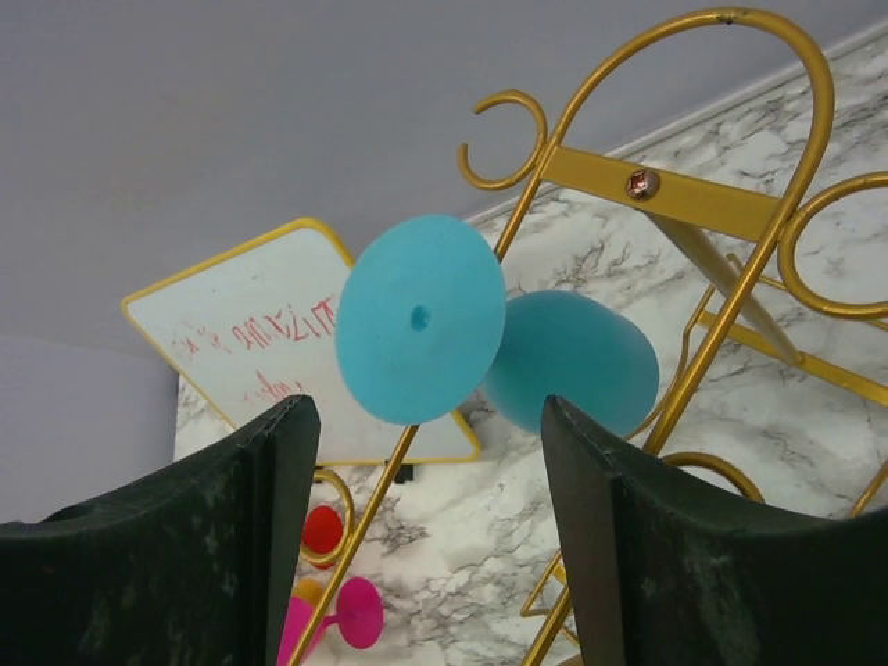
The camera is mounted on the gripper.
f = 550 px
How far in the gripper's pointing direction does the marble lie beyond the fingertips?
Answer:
11.6 cm more.
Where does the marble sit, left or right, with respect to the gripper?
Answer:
Hmm, right.
